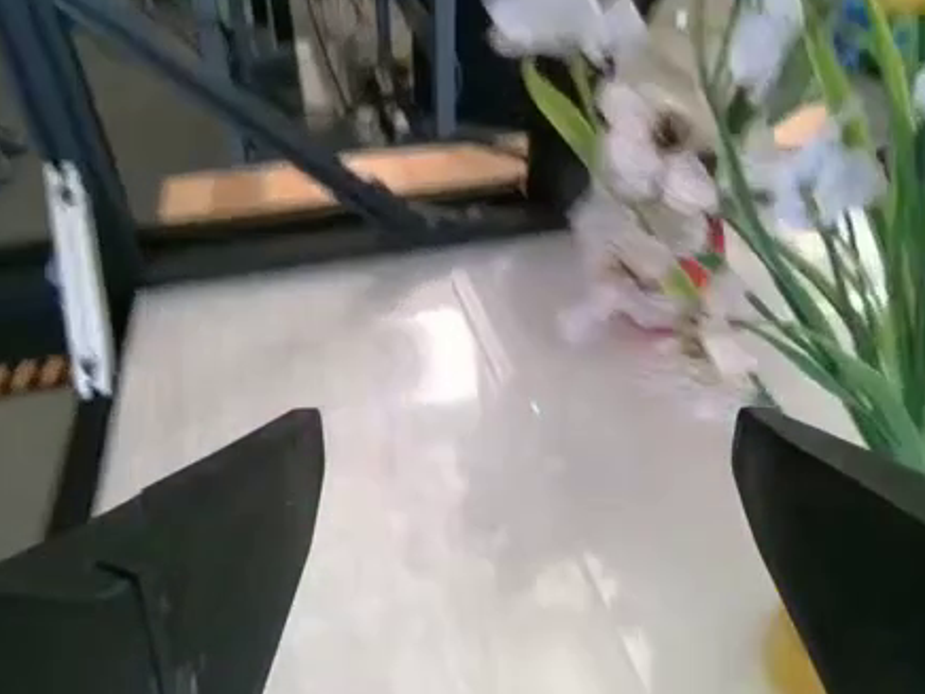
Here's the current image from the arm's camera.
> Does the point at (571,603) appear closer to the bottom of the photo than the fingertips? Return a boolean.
True.
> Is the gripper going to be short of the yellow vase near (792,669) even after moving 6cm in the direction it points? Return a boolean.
True
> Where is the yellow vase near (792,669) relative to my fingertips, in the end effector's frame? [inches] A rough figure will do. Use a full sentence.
It's 5in to the right, 7in down and 5in forward in the gripper's frame.
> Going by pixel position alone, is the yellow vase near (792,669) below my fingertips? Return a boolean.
True.
